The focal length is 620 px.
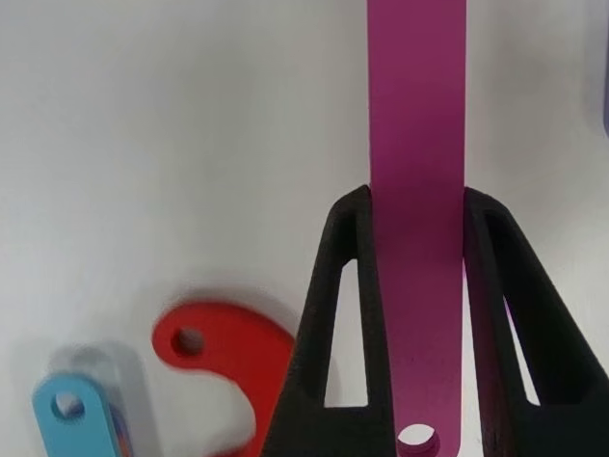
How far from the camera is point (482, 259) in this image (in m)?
0.102

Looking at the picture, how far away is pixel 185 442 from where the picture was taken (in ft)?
0.644

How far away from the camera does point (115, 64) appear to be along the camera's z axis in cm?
17.0

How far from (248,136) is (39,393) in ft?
0.304

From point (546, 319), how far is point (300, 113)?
96 mm

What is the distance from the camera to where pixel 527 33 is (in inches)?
6.18

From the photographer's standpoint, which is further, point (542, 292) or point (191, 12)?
point (191, 12)

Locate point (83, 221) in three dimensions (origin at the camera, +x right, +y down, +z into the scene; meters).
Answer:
(-0.061, -0.002, 0.182)

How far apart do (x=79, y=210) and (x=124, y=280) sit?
0.076 feet

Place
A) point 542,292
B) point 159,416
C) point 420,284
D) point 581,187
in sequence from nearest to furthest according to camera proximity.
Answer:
point 542,292 < point 420,284 < point 581,187 < point 159,416

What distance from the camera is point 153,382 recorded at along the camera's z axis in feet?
0.630

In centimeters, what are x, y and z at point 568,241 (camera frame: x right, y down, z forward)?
(7.5, 0.4, 16.9)

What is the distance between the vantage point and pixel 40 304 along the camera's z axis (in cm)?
18.9

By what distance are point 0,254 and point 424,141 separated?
132mm

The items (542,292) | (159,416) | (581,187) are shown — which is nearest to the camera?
(542,292)

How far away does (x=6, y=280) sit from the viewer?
0.619 ft

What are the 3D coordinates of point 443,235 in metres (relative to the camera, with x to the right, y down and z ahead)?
(0.028, 0.001, 0.120)

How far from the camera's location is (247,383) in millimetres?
180

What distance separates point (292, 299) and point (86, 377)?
0.062m

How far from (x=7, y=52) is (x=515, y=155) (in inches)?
5.42

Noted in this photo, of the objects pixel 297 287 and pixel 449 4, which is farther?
pixel 297 287

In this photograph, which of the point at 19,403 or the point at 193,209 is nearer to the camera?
the point at 193,209

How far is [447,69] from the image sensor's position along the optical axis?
4.38 inches
